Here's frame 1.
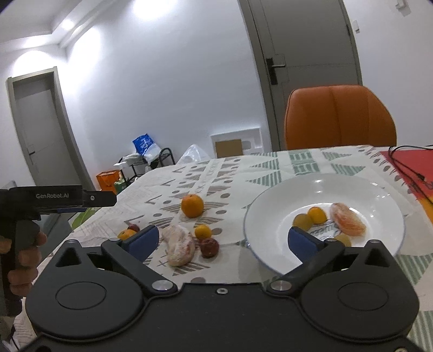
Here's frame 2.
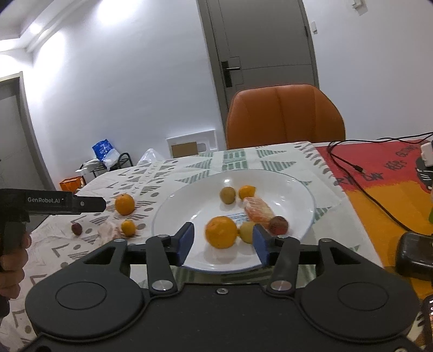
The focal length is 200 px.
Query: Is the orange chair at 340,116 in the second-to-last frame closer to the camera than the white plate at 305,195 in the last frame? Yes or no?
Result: no
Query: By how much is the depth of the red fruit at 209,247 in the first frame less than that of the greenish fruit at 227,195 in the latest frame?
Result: 6.1 cm
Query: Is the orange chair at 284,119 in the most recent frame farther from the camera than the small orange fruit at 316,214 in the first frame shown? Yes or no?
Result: yes
